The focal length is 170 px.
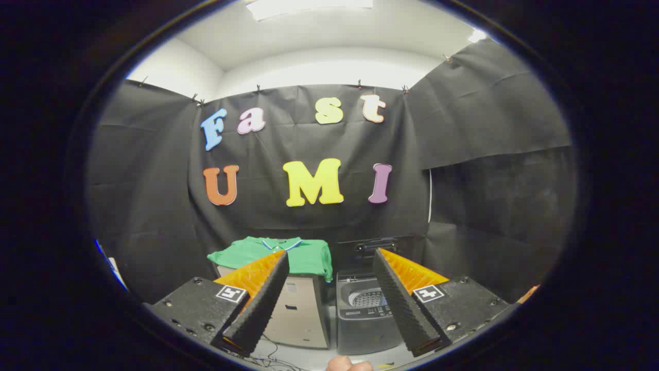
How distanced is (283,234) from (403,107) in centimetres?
140.3

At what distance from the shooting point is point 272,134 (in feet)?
3.348

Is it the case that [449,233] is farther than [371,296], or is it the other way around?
[449,233]

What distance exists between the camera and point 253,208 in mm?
996

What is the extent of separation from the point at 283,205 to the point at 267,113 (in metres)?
0.769

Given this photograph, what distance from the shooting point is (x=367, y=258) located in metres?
0.675

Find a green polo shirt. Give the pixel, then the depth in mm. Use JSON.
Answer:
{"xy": [299, 254], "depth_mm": 496}

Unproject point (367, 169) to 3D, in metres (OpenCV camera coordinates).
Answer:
(0.219, -0.137, 1.080)

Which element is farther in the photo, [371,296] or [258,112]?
[258,112]

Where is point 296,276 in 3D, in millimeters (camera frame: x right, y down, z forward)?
(-103, 280, 388)

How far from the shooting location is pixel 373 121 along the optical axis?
1073mm

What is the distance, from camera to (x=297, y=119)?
1.046 metres

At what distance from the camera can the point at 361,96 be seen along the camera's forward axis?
1086 millimetres

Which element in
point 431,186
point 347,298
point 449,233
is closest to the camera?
point 347,298

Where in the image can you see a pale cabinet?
(301, 314)

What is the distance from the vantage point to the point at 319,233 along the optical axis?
41.64 inches

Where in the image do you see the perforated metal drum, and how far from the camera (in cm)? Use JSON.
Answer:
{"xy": [366, 297], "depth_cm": 62.3}

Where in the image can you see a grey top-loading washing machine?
(363, 322)

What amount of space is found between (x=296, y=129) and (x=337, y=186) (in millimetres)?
523

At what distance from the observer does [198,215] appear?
2.972 feet

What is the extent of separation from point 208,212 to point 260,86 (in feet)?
4.035
